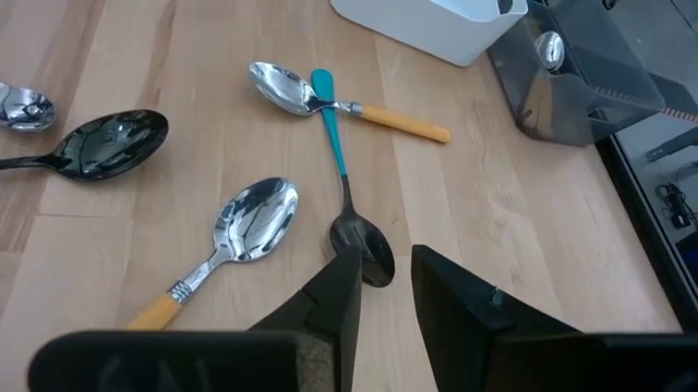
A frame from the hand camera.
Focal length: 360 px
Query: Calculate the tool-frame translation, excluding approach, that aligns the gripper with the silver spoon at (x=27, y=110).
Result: left by 19.8 cm / up by 3.2 cm
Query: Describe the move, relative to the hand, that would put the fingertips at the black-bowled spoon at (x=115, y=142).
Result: left by 14.7 cm / up by 1.5 cm / forward by 10.5 cm
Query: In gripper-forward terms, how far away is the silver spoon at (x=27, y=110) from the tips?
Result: 11.1 cm
